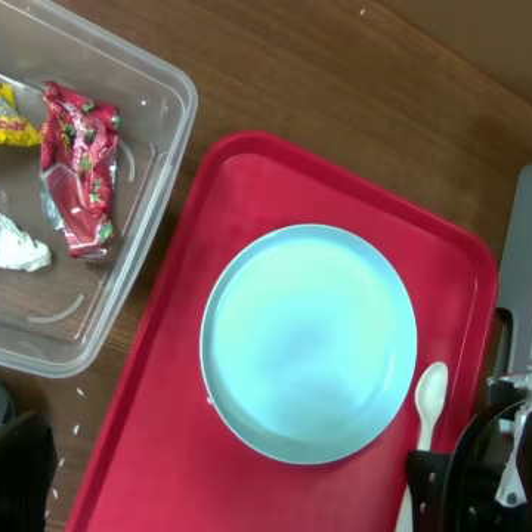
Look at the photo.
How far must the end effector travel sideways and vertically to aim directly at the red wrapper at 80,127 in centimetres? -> 14.4 to the left, then 1.4 up
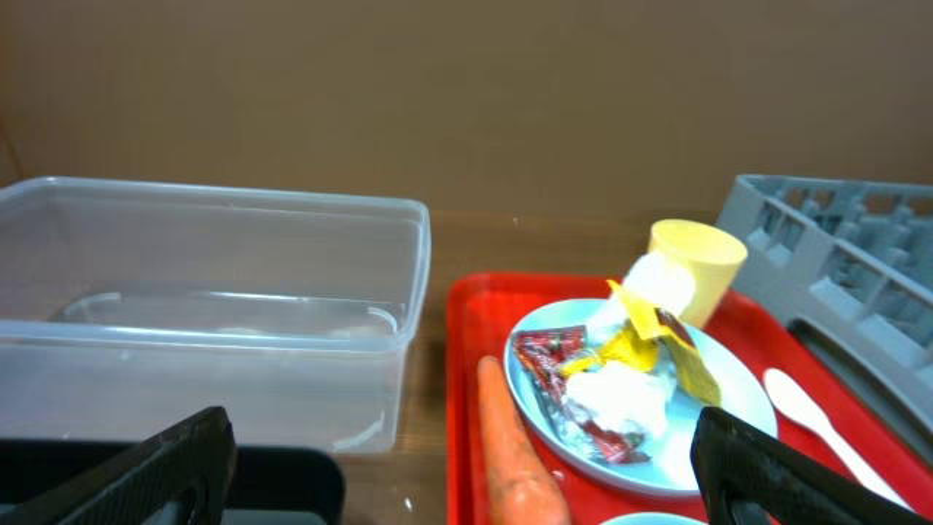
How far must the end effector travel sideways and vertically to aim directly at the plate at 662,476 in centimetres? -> 11.9 to the right, then 16.9 down
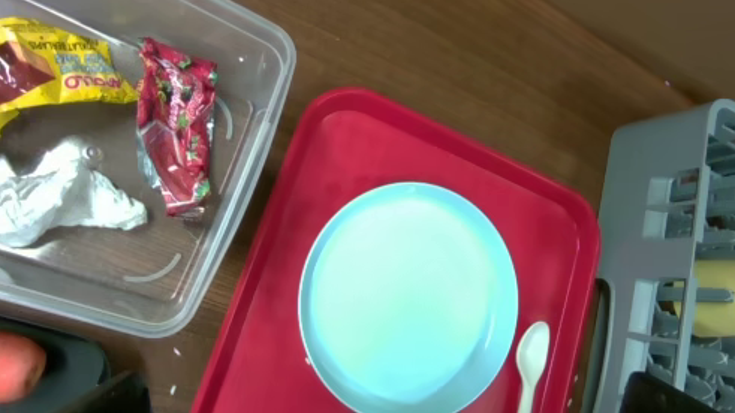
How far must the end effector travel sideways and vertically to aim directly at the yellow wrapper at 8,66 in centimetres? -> 21.3 to the left, then 3.4 up
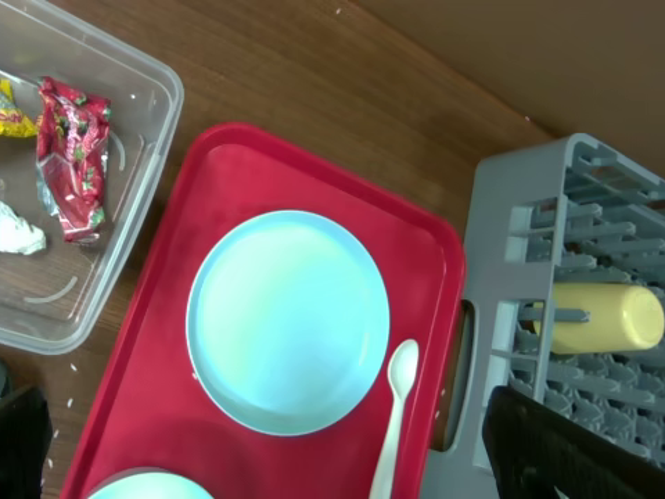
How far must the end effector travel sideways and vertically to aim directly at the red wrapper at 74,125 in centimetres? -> 14.5 to the left, then 1.0 up
